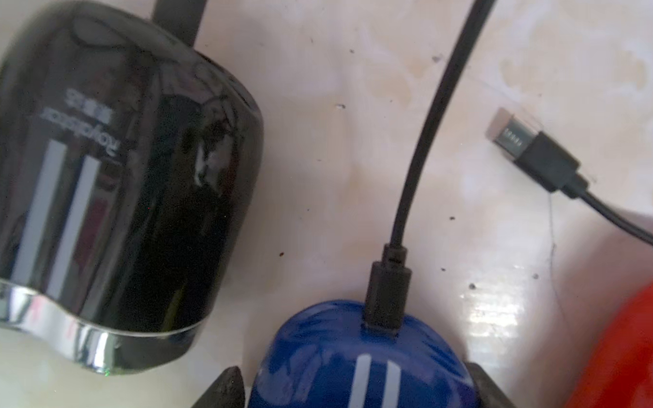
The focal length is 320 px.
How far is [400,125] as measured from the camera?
8.7cm

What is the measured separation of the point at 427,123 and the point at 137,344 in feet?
0.27

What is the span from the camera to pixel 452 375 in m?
0.07

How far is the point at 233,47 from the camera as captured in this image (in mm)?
89

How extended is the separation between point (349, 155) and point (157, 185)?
0.05 meters

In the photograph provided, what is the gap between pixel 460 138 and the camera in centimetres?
8.5

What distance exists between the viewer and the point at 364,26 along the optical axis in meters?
0.08

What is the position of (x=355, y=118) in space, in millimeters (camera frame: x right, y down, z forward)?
(8, -22, 88)

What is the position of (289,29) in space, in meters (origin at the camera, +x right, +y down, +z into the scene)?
(-0.010, -0.043, 0.087)

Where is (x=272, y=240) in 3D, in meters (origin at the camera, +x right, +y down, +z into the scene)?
(-0.015, 0.010, 0.095)

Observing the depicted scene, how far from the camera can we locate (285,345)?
0.08 meters

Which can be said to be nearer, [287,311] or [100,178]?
[100,178]

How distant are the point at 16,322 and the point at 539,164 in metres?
0.12

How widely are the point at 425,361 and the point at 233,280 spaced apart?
0.06 m

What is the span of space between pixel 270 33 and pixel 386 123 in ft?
0.12

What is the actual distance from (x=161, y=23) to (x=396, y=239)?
73mm

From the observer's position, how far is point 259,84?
89mm

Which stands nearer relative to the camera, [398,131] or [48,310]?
[48,310]

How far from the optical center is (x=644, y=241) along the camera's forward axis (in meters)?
0.08

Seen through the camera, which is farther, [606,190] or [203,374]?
[203,374]

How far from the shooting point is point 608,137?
0.266 ft
